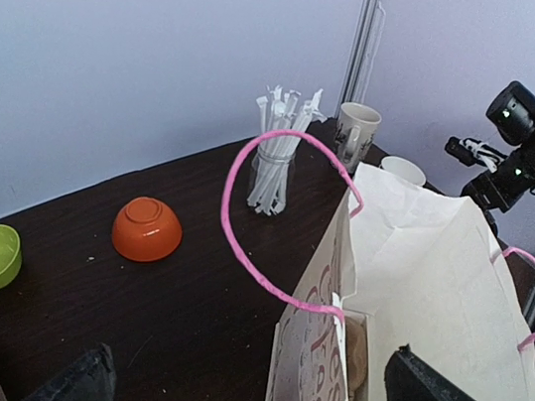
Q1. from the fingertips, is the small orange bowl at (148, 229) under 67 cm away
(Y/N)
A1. Y

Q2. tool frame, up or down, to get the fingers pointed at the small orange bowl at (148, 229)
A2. down

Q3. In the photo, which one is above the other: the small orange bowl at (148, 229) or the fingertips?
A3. the small orange bowl at (148, 229)

